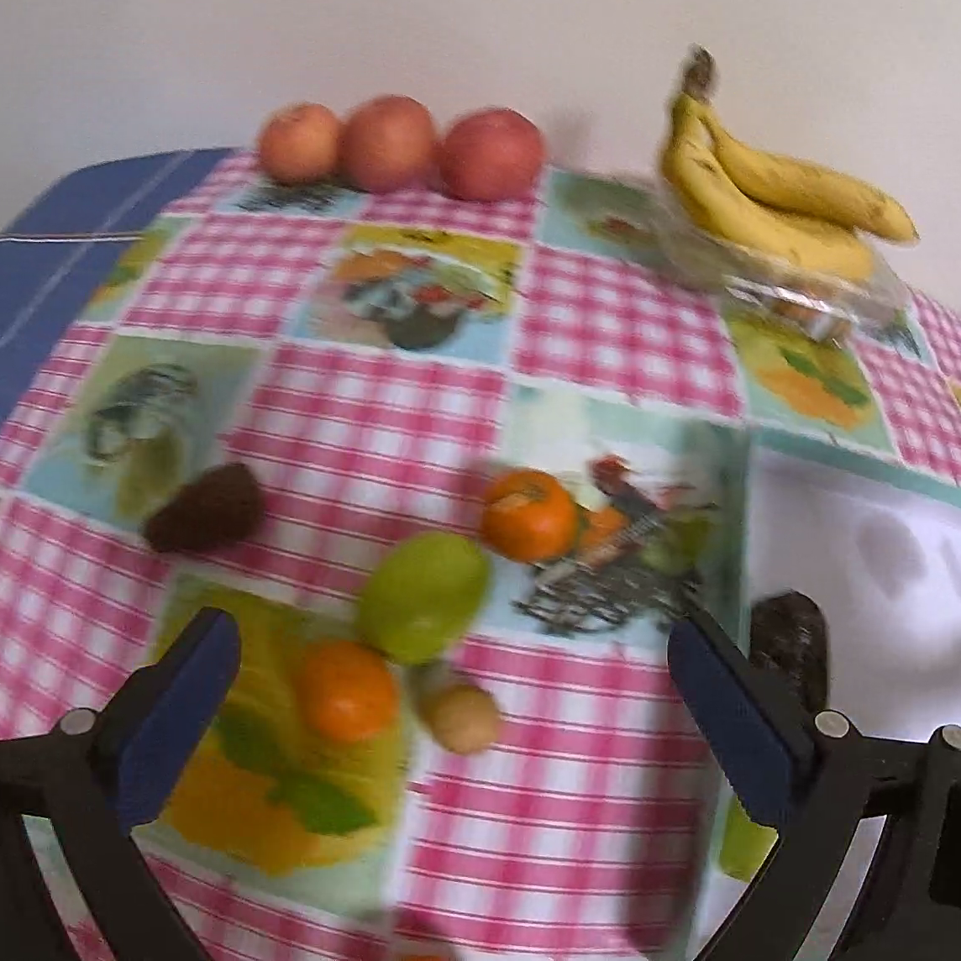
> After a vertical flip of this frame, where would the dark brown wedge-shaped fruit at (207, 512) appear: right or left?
left
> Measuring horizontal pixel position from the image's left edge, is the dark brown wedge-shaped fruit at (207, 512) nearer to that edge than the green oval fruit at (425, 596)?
yes
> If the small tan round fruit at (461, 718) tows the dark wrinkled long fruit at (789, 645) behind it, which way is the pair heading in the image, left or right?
left
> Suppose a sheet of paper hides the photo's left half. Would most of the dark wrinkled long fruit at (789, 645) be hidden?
no
